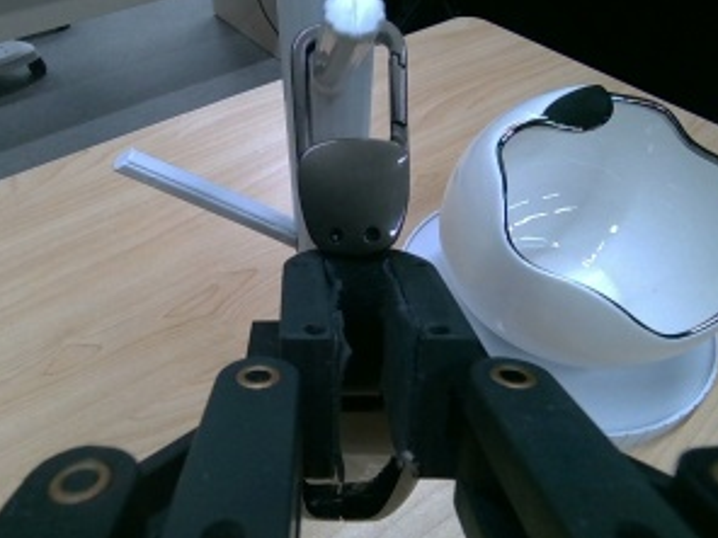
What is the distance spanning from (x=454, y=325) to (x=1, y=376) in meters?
0.270

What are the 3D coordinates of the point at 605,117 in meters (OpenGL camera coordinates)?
(0.105, 0.065, -0.238)

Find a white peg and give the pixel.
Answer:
[345, 30]

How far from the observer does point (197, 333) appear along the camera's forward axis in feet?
0.933

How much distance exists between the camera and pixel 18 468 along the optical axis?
0.744 ft

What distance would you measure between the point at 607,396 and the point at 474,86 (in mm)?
313

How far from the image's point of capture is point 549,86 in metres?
0.486

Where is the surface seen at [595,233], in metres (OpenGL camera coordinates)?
(0.128, 0.019, -0.304)

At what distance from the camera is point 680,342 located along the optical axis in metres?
0.221

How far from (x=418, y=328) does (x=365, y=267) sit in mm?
33

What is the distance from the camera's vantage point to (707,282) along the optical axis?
25.5 centimetres

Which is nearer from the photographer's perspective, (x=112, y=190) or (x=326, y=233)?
(x=326, y=233)

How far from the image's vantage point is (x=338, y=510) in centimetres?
10.0

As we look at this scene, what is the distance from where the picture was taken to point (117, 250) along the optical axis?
0.321m

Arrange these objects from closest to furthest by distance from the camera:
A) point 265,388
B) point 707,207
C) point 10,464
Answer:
point 265,388 < point 10,464 < point 707,207

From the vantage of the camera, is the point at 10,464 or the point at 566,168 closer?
the point at 10,464

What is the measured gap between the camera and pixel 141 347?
27.5 cm

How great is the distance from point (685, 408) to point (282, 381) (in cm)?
25.1
